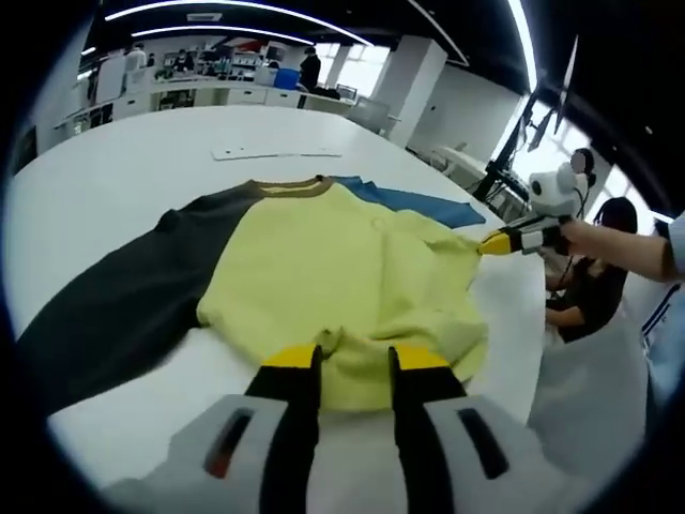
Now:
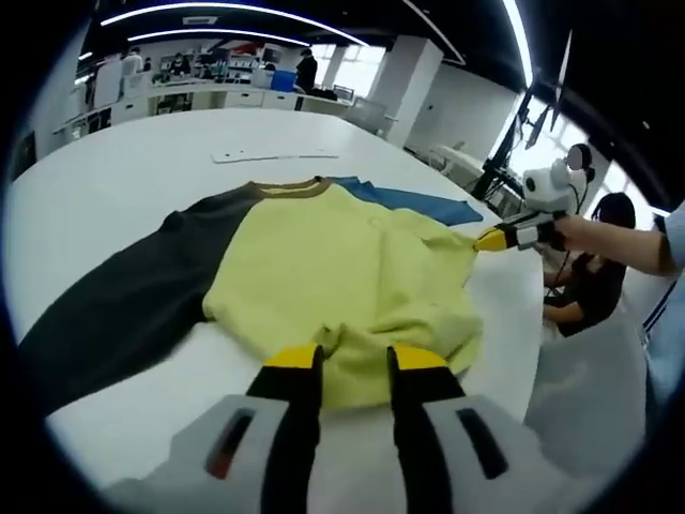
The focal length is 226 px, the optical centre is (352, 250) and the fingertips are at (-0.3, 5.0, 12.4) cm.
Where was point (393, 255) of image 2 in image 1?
[396, 257]
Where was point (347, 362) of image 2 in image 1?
[347, 366]
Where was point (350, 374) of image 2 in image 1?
[350, 378]
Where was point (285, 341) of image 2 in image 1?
[283, 342]
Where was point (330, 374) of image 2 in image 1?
[328, 376]
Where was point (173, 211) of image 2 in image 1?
[169, 209]
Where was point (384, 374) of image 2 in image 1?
[386, 378]
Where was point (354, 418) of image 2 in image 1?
[354, 422]
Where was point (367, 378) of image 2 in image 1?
[368, 382]
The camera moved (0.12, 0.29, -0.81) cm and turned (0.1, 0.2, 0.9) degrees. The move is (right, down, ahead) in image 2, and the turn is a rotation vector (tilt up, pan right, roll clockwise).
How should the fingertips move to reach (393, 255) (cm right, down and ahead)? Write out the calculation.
In image 1: (396, 257)
Lens distortion: small
Corrected for the turn = (396, 257) rotated by (-0.1, -0.2, -0.9) degrees = (395, 257)
Disparity in x = 395 − 393 = 2 px, too small to triangulate
Estimated depth ≈ 25.7 cm
Right of the camera = (x − centre x) × depth ÷ focal length = (393 − 352) × 25.7 ÷ 226 = 4.7 cm
Down from the camera = (y − centre y) × depth ÷ focal length = (255 − 250) × 25.7 ÷ 226 = 0.6 cm
Offset = (right, down, depth) − fingertips = (4.7, 0.6, 25.7) − (-0.3, 5.0, 12.4) = (5.0, -4.4, 13.3) cm
Is that point where the fingertips would close? no
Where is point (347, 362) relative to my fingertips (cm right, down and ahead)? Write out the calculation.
In image 1: (347, 366)
Lens distortion: too large to triangulate
Estimated depth ≈ 13.7 cm
Right of the camera ≈ -0.4 cm
Down from the camera ≈ 7.4 cm
Offset = (right, down, depth) − fingertips = (-0.4, 7.4, 13.7) − (-0.3, 5.0, 12.4) = (-0.1, 2.4, 1.3) cm
Is that point where the fingertips would close? no
